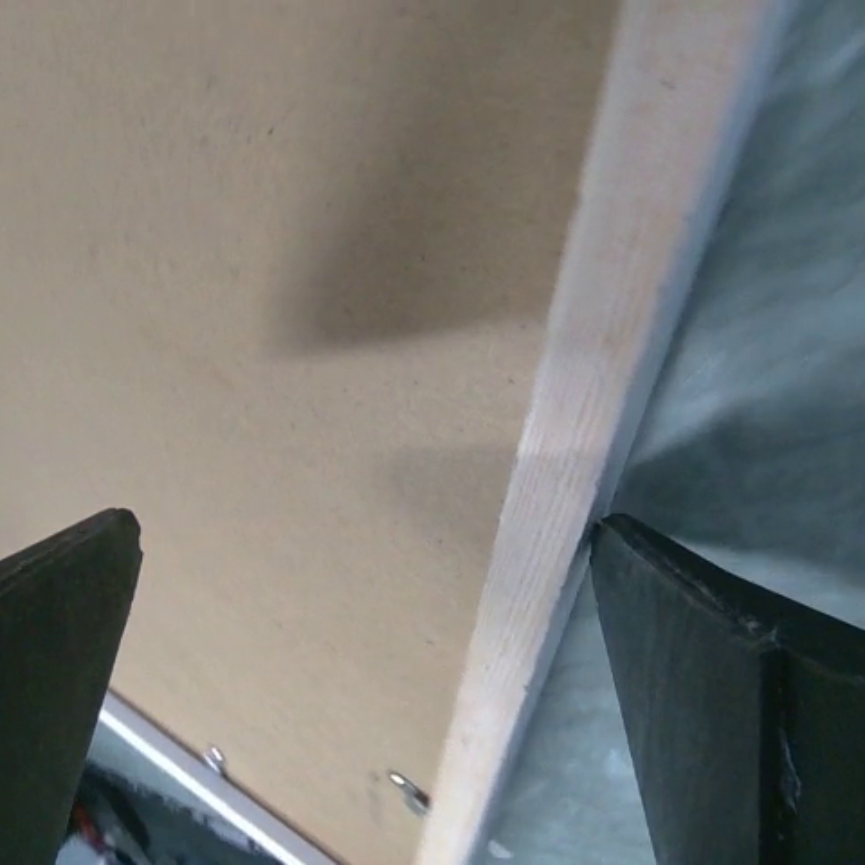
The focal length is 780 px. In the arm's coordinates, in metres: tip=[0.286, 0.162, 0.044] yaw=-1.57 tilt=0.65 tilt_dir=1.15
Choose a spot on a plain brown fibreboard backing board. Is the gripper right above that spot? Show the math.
Plain brown fibreboard backing board: pixel (170, 226)
Spot straight below the gripper: (440, 456)
Error right in the image ≈ -0.073 m
Error up in the image ≈ 0.036 m
Image right, in the arm's axes = (cos(yaw), sin(yaw)) = (cos(-1.57), sin(-1.57)) = (0.001, -1.000)
Image up, in the arm's axes = (-sin(yaw), cos(yaw)) = (1.000, 0.001)
Move = error right × image right + error up × image up = -0.073 × (0.001, -1.000) + 0.036 × (1.000, 0.001) = (0.036, 0.073) m
Goal = tip + move = (0.286, 0.162) + (0.036, 0.073) = (0.322, 0.235) m
Length of the move = √(0.036² + 0.073²) = 0.081 m
Lined up (within 0.02 m)? 0.081 ≥ 0.02, so no
